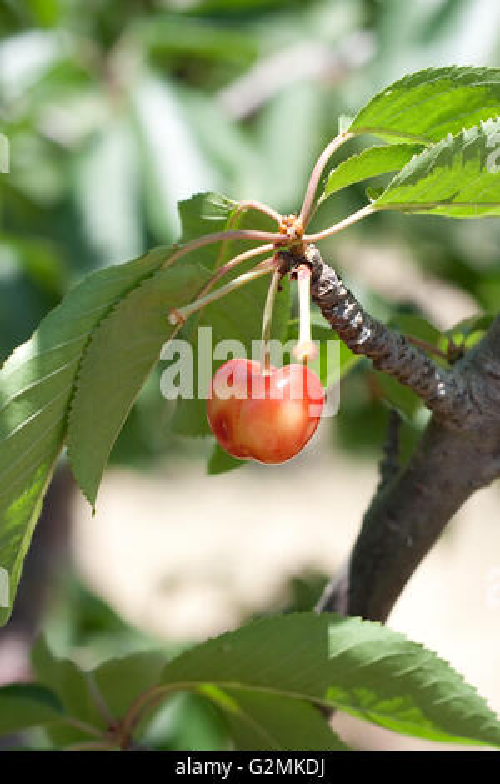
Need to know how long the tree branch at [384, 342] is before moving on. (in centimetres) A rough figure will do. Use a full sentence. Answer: The actual length of the tree branch at [384, 342] is close to 5 cm.
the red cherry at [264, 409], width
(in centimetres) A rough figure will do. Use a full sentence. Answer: The red cherry at [264, 409] is roughly 2 cm across.
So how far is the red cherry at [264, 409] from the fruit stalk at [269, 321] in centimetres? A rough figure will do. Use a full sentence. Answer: distance from the red cherry at [264, 409] to the fruit stalk at [269, 321] is roughly 2 cm
